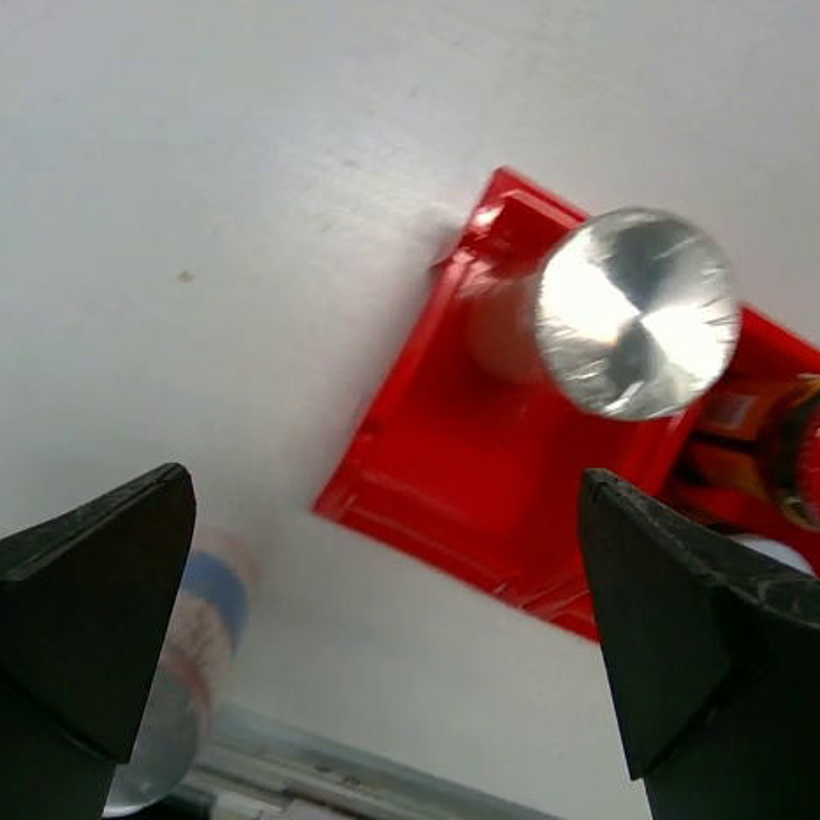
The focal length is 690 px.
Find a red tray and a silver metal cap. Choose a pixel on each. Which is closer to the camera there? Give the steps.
Red tray: at (461, 467), depth ≈ 37.5 cm
Silver metal cap: at (637, 310), depth ≈ 22.1 cm
Depths: 22.1 < 37.5
Answer: silver metal cap
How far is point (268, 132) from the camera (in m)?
0.352
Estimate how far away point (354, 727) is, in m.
0.386
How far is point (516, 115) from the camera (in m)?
0.365
